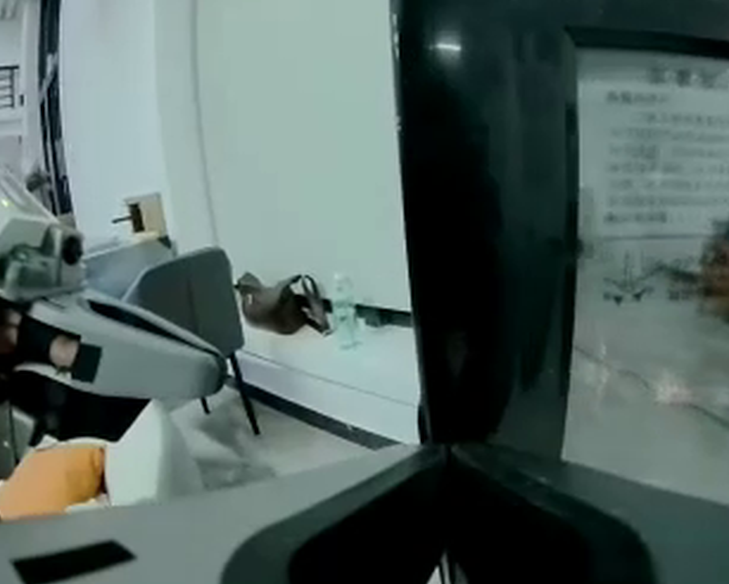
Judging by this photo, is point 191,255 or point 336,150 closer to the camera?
point 191,255

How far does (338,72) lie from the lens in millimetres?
1057

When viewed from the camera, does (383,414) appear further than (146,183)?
No

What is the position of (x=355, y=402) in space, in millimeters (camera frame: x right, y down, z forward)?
(-40, 381, 1237)

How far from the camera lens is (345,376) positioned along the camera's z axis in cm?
122.7

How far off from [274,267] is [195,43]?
3.772 feet

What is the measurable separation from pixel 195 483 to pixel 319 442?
58.1cm

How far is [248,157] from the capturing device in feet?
4.78

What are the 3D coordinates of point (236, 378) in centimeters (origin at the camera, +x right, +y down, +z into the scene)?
(-50.1, 33.3, 139.5)

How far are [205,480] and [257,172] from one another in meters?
1.21

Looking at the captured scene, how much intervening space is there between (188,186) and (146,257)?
15.10 inches

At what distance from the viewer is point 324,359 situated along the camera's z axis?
1.28 m

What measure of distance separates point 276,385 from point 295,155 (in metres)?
0.92

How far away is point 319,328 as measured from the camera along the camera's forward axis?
1428 mm

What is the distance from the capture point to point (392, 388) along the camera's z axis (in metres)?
1.11

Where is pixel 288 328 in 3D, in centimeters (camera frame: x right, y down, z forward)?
(-30.3, 14.6, 145.0)

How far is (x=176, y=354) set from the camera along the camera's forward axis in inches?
7.34

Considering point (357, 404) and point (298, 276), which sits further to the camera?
point (298, 276)

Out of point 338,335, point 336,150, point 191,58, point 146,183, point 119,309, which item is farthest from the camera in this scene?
point 146,183

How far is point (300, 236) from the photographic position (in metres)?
1.40

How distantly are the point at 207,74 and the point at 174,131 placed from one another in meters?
0.30

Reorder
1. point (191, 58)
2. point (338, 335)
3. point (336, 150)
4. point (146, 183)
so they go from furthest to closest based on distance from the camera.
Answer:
point (146, 183), point (191, 58), point (338, 335), point (336, 150)

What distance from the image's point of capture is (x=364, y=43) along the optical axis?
96.8 cm
